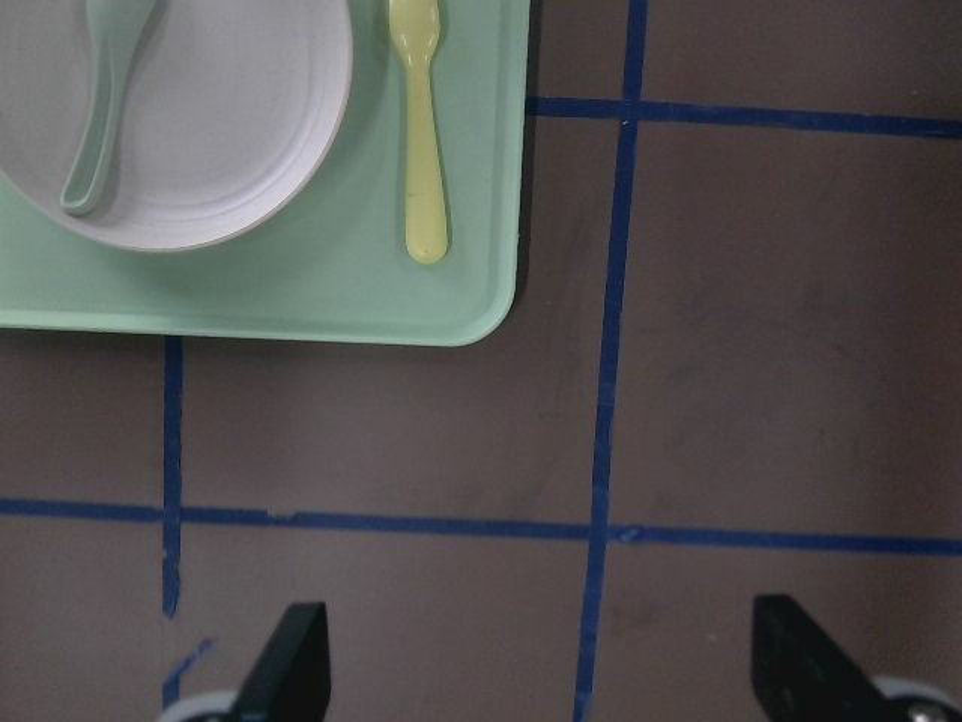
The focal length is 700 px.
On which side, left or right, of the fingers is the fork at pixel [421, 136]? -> Left!
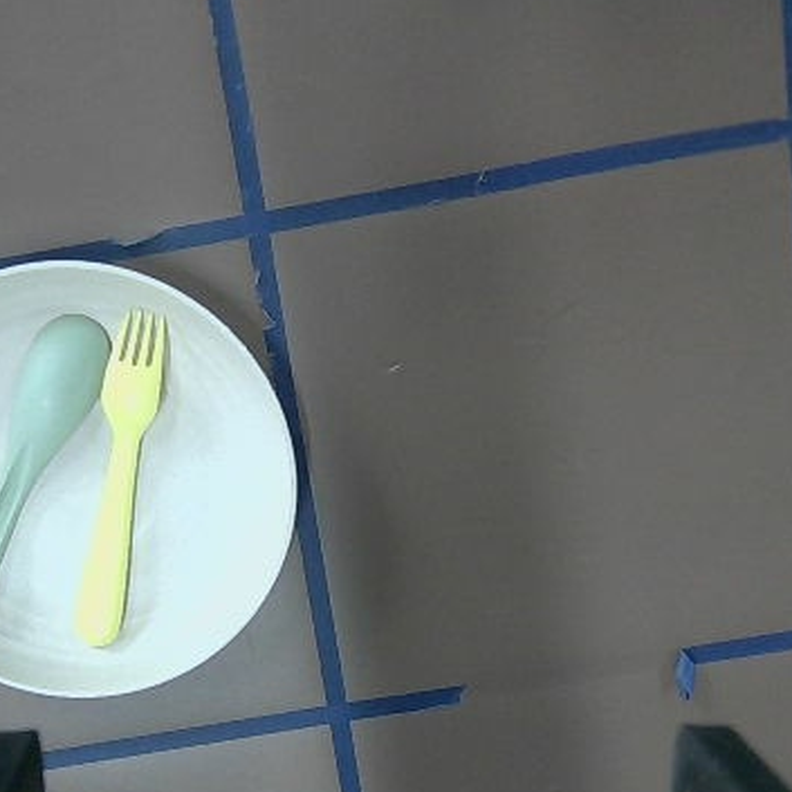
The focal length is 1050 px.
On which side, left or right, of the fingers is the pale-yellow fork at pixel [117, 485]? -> Left!
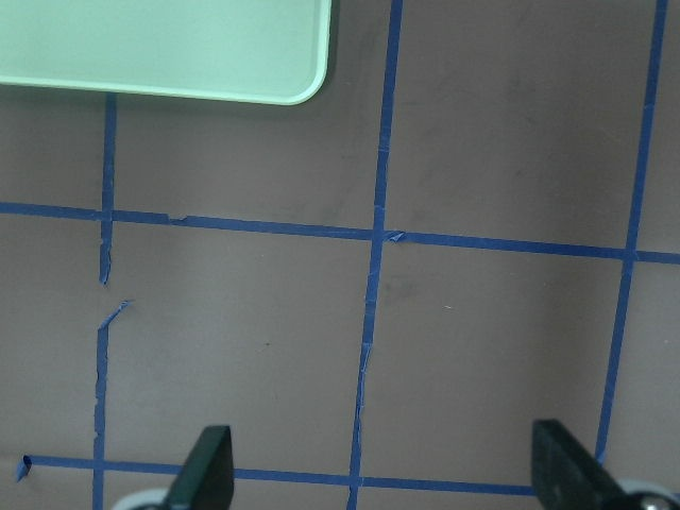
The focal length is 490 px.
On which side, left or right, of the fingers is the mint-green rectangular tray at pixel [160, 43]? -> Left!
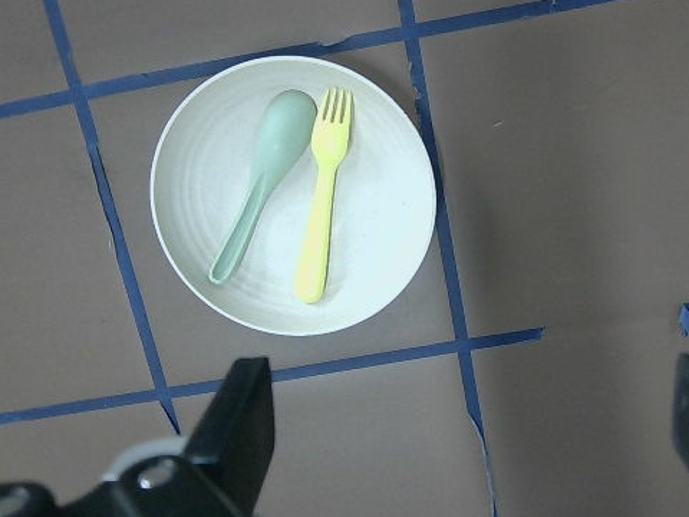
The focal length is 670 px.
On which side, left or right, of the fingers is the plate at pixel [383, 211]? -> Left!
